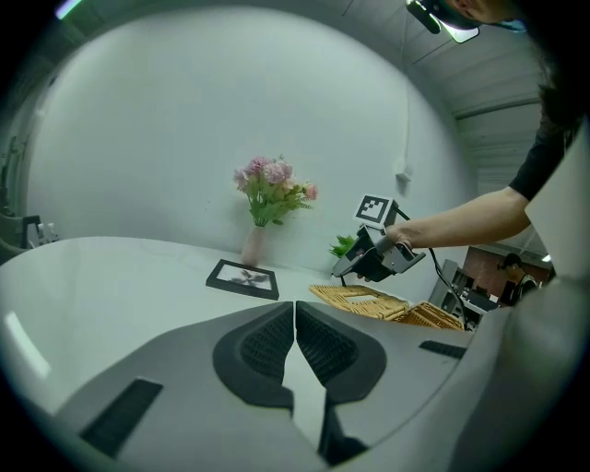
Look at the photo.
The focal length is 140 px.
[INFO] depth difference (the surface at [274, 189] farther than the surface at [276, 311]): 23.6 cm
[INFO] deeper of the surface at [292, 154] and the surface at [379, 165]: the surface at [379, 165]
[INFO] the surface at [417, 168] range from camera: 63.2 cm
